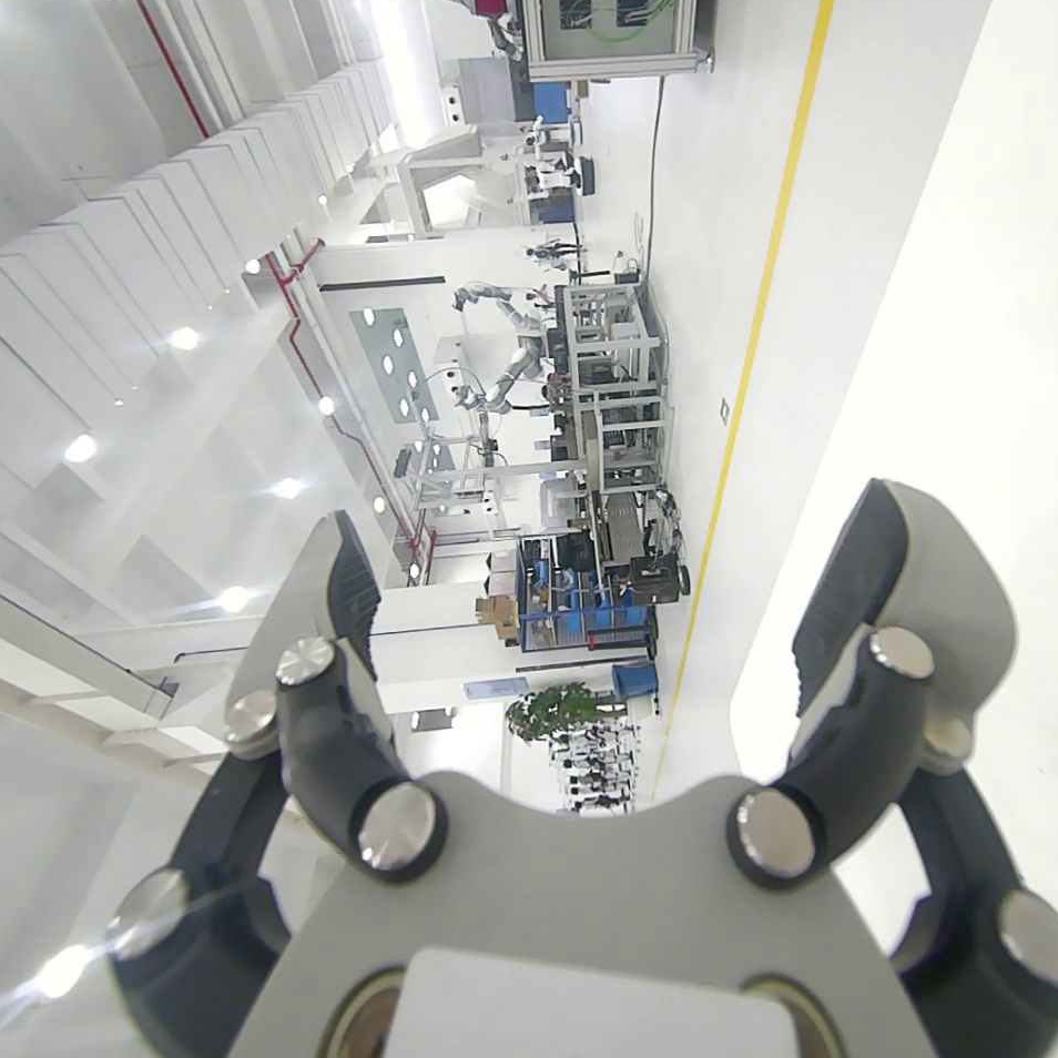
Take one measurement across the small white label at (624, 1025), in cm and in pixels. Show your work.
Real size: about 3.5 cm
Opposite edges: (393, 1025), (792, 1025)
Apparent size = 792 - 393 = 399 px
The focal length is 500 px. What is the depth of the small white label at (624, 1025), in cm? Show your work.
Distance from the camera = focal length * real size / apparent size = 500 * 3.5 / 399 = 4.4 cm
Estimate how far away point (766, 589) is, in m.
2.443
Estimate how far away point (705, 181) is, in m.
2.821
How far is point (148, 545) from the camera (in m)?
4.201
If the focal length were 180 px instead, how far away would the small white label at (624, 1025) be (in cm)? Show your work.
Distance from the camera = focal length * real size / apparent size = 180 * 3.5 / 399 = 1.6 cm
